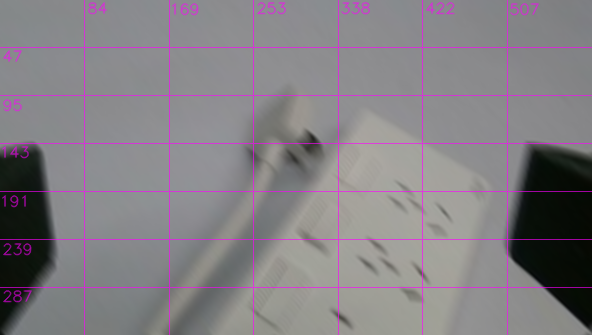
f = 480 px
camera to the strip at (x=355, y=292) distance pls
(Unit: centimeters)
Around 21.6 cm.

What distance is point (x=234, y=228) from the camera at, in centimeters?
Around 22.5 cm.

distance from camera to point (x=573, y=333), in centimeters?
Around 27.2 cm.

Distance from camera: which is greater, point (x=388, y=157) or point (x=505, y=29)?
Point (x=505, y=29).

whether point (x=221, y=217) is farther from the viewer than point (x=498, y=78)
No.

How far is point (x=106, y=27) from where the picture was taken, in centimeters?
Around 30.9 cm.

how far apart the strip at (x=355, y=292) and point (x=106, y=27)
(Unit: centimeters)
Around 23.3 cm.

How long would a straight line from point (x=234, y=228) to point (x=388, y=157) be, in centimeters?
Around 10.1 cm.

